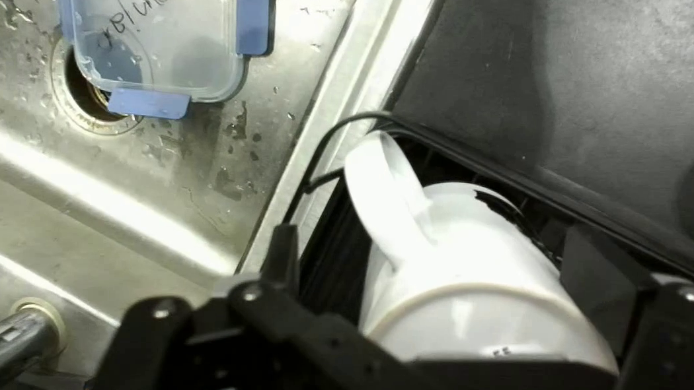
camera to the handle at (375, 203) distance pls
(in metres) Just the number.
0.173
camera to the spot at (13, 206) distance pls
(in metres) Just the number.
0.457
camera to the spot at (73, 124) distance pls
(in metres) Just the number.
0.503
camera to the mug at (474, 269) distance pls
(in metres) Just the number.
0.149
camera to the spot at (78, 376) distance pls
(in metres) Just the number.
0.404
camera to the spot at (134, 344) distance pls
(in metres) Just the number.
0.094
